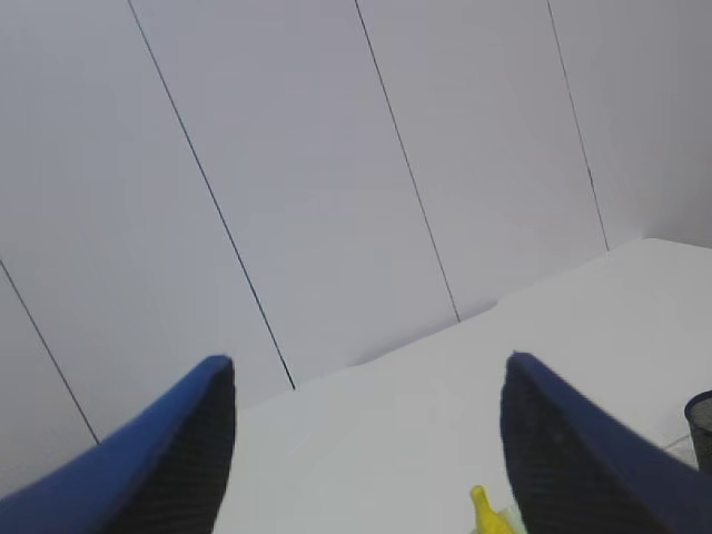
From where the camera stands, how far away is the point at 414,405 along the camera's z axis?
97.5 cm

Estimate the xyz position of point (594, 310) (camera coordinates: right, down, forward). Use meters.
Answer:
(0.464, 0.120, 1.078)

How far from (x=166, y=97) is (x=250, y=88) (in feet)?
0.511

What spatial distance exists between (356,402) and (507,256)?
487 millimetres

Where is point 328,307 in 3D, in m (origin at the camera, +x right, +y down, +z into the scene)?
(-0.062, 0.125, 1.183)

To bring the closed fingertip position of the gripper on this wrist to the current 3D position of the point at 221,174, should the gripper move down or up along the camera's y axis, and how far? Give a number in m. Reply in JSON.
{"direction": "up", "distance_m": 0.179}

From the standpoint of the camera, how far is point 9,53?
0.960 metres

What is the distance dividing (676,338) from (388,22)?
0.774 meters

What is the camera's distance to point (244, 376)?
116.8 centimetres

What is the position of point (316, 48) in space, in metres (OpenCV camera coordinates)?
(-0.079, -0.391, 1.067)

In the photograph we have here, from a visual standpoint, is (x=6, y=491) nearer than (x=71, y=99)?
No

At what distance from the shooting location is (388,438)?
0.909 m

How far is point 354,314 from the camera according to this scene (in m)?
1.200

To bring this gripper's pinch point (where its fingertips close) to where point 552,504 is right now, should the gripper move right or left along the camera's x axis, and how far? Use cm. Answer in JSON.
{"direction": "right", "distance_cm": 3.0}

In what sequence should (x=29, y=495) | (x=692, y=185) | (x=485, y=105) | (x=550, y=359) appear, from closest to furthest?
(x=29, y=495)
(x=550, y=359)
(x=485, y=105)
(x=692, y=185)

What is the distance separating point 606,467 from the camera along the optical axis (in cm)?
7.5

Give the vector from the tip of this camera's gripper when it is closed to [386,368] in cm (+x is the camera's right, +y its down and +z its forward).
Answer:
(5.9, 21.7, 102.4)

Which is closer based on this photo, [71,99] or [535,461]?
[535,461]

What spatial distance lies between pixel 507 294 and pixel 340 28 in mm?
689

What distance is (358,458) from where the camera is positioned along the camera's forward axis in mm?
884

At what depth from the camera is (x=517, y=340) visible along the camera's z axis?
1.066 meters

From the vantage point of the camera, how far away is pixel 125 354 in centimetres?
109.7

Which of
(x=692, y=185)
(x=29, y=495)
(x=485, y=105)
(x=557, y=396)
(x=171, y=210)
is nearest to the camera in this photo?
(x=29, y=495)

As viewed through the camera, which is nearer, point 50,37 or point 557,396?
point 557,396

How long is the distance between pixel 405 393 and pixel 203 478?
96.0cm

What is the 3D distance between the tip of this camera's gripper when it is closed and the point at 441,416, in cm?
84.3

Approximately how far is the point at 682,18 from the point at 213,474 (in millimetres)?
1471
